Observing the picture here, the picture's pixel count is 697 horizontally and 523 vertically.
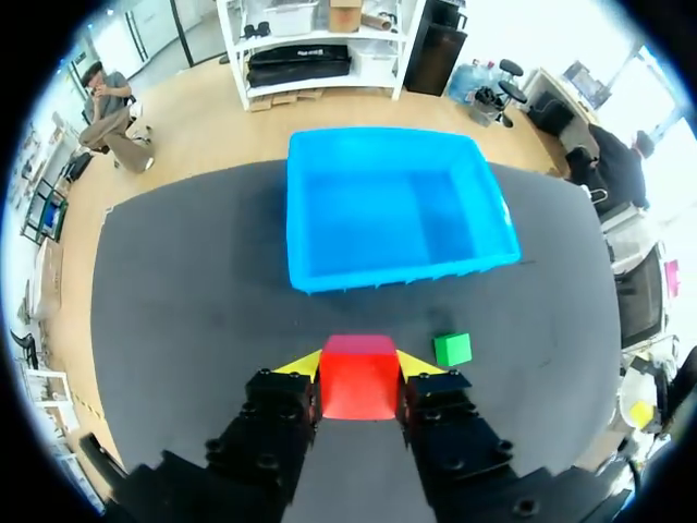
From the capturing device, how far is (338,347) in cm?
9.6

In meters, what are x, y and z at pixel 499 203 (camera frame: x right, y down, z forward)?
(0.155, -0.070, 0.212)

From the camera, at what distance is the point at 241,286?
0.763 ft

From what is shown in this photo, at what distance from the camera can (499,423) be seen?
211mm

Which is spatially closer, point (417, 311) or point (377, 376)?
point (377, 376)

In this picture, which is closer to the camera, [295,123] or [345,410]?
[345,410]

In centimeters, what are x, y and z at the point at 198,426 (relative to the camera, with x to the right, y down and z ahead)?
(-19.0, 19.0, 17.1)

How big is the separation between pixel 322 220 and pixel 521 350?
1.026 feet

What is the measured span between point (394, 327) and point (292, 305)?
11.1 centimetres

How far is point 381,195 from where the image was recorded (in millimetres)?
273

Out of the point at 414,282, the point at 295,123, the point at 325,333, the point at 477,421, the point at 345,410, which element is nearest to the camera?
the point at 477,421

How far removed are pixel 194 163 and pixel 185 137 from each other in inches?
14.86

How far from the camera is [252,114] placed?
1196 millimetres

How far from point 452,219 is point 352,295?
161 mm

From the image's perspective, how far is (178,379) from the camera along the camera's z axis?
18.4 centimetres

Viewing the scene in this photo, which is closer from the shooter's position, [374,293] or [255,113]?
[374,293]

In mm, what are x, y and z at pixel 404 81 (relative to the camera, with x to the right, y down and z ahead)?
(368, -1495, 1375)

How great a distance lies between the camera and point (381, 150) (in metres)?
0.247

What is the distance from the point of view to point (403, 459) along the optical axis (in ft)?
0.635

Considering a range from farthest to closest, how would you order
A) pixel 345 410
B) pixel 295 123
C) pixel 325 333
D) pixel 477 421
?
1. pixel 295 123
2. pixel 325 333
3. pixel 345 410
4. pixel 477 421

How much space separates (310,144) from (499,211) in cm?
21.8

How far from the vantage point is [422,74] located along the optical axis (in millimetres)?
1230

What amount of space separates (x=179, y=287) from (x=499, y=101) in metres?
2.104
